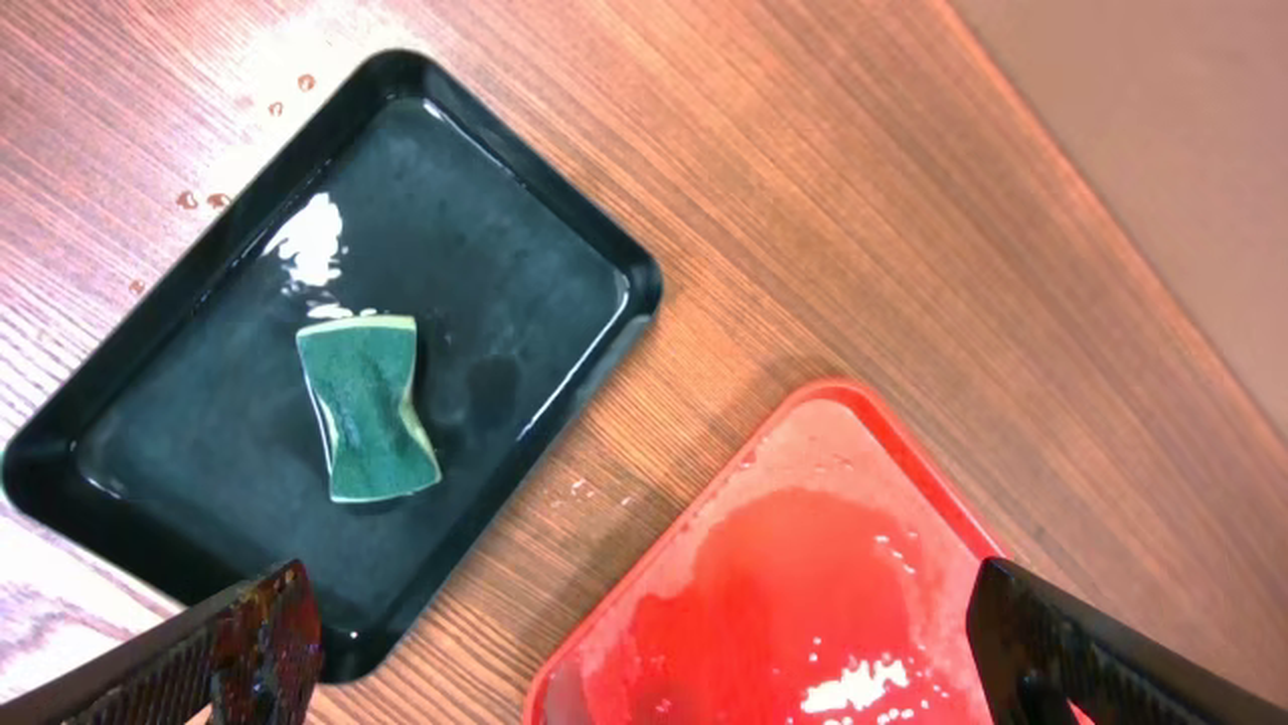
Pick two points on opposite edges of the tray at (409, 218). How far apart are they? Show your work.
Real span ≈ 27.4 cm
Opposite edges: (161, 588), (543, 162)
Span in pixels = √((543 - 161)² + (588 - 162)²) = 572 px
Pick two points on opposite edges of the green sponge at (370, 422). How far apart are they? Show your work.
Real span ≈ 9.0 cm
Opposite edges: (353, 319), (383, 498)
Span in pixels = √((383 - 353)² + (498 - 319)²) = 181 px
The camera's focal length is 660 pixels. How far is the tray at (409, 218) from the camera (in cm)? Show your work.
Distance = focal length · real span / span in pixels = 660 · 27.4 / 572 = 31.6 cm
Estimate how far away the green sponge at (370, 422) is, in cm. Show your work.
Distance = focal length · real span / span in pixels = 660 · 9.0 / 181 = 32.8 cm
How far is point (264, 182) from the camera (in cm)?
30.8
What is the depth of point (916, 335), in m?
0.447
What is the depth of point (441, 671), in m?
0.365
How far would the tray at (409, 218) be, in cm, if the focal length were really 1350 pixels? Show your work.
Distance = focal length · real span / span in pixels = 1350 · 27.4 / 572 = 64.7 cm
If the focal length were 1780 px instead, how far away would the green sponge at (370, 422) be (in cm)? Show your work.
Distance = focal length · real span / span in pixels = 1780 · 9.0 / 181 = 88.5 cm
